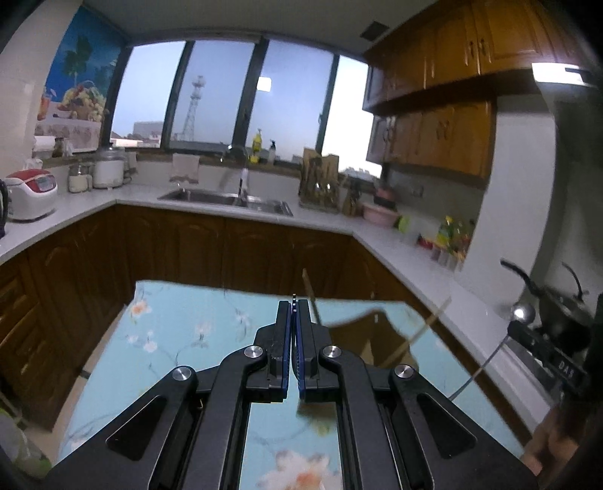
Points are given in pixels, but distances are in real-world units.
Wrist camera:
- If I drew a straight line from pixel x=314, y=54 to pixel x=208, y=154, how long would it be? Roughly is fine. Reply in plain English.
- They're about 1.3 m apart.
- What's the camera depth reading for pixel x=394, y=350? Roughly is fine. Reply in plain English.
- Roughly 0.3 m from the viewpoint.
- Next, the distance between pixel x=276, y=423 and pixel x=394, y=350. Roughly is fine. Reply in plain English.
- Roughly 0.2 m.
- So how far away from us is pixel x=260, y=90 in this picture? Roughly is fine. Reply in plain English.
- Roughly 1.6 m from the viewpoint.
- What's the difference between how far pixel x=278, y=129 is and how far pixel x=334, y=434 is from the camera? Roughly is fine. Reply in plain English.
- Approximately 1.5 m.
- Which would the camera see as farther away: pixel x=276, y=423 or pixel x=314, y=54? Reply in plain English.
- I'd go with pixel x=314, y=54.
